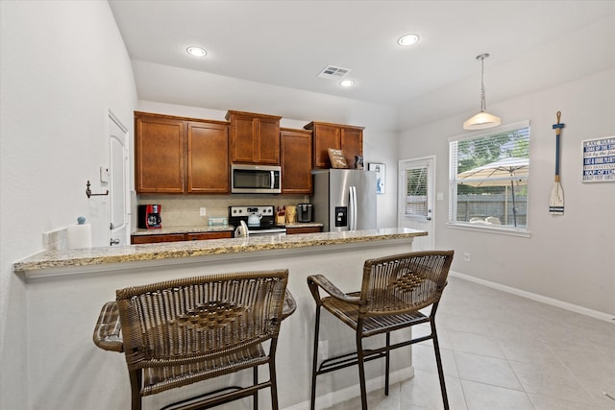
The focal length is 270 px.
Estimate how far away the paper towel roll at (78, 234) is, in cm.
143.0
